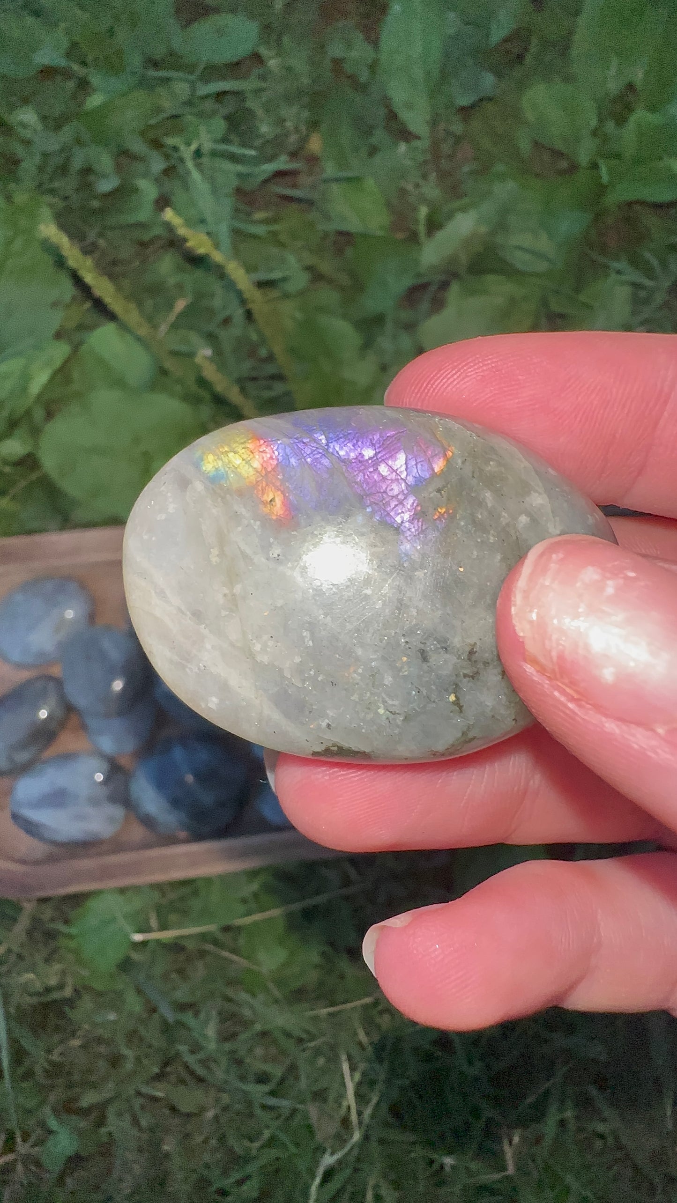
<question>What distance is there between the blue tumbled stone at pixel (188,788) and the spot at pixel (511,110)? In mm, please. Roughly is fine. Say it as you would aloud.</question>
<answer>one hundred seventy-seven millimetres</answer>
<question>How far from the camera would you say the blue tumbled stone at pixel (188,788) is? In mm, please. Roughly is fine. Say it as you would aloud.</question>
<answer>two hundred sixty-two millimetres</answer>
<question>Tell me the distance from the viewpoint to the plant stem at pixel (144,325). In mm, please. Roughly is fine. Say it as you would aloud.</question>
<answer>two hundred sixty-six millimetres</answer>
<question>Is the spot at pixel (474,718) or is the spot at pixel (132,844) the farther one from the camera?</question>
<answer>the spot at pixel (132,844)</answer>
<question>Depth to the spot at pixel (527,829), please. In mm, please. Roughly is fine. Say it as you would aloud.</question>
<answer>two hundred thirty-six millimetres</answer>
